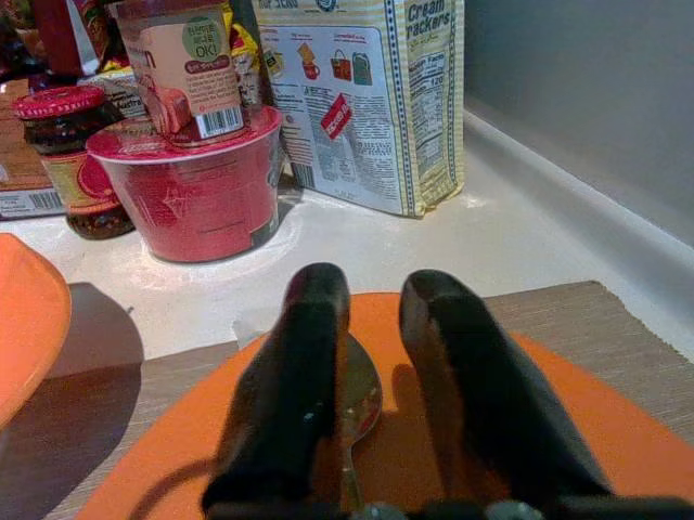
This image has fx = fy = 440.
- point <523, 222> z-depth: 31.8 centimetres
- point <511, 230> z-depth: 31.0 centimetres
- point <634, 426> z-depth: 16.0 centimetres
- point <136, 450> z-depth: 16.7 centimetres
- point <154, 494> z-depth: 15.3 centimetres
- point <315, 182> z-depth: 37.6 centimetres
